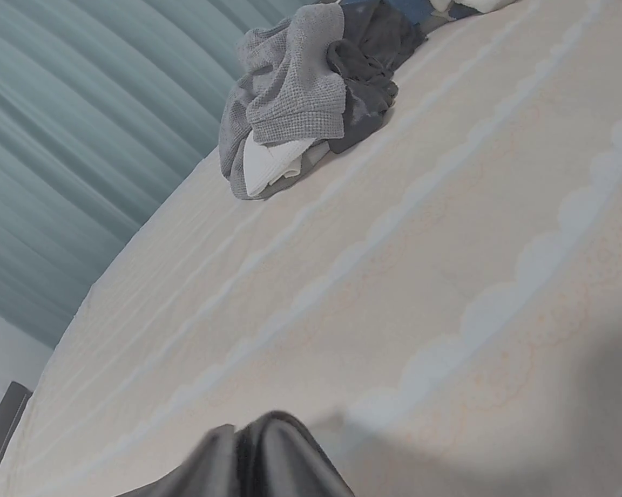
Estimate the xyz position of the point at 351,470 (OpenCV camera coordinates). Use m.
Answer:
(0.018, 0.076, 0.082)

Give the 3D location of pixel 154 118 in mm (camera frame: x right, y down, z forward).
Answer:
(-773, -701, 1250)

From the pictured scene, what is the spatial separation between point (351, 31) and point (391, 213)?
24.8 centimetres

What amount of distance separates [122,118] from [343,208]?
60.95 inches

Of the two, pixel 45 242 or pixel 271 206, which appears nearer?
pixel 271 206

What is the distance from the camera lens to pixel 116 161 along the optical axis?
1.280 metres

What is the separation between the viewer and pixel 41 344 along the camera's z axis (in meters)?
1.627

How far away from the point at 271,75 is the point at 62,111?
1599 millimetres

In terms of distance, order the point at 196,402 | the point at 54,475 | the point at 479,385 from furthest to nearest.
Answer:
1. the point at 54,475
2. the point at 196,402
3. the point at 479,385

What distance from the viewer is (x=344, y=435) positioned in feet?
0.304

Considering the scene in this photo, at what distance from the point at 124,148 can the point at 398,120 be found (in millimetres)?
1545

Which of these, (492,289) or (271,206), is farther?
(271,206)

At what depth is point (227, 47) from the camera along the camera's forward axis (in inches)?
47.04

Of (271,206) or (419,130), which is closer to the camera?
(419,130)

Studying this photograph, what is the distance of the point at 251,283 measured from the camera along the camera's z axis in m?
0.204

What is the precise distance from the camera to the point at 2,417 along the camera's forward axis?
1.014 meters

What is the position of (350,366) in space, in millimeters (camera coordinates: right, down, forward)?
(18, 48, 113)

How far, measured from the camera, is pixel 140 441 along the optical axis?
0.149 m

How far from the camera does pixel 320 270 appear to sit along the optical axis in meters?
0.167

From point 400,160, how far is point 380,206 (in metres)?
0.044

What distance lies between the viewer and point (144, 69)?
1.121 m

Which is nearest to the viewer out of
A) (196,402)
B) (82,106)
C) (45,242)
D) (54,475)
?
(196,402)

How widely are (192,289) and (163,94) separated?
54.98 inches
